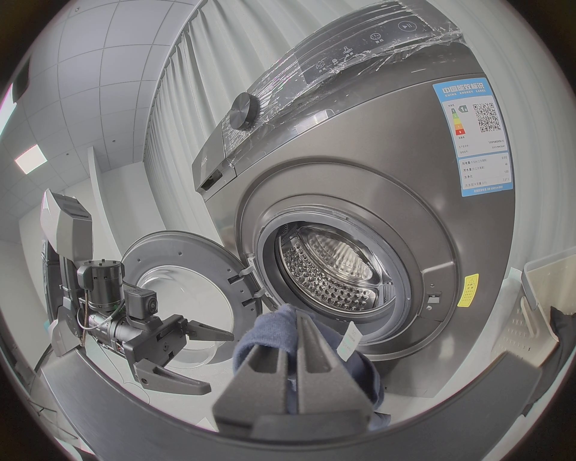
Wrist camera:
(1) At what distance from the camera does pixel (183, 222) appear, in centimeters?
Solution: 203.0 centimeters
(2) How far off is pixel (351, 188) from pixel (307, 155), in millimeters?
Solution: 69 millimeters
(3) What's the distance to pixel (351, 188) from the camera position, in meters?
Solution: 0.177 meters
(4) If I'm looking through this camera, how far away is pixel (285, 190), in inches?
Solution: 9.4 inches
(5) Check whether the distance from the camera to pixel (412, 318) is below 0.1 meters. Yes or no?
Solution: no
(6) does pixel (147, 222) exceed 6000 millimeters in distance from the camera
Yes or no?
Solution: no
